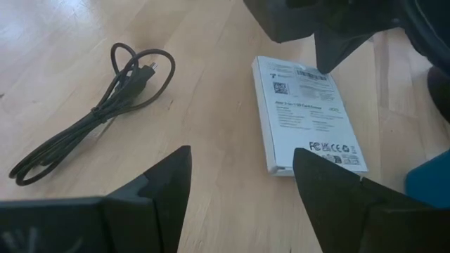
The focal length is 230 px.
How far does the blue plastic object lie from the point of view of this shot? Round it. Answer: 18 cm
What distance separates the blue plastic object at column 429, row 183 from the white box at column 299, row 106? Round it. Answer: 12 cm
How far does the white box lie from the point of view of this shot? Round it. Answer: 21 cm
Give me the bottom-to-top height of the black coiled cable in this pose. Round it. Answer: 3 cm
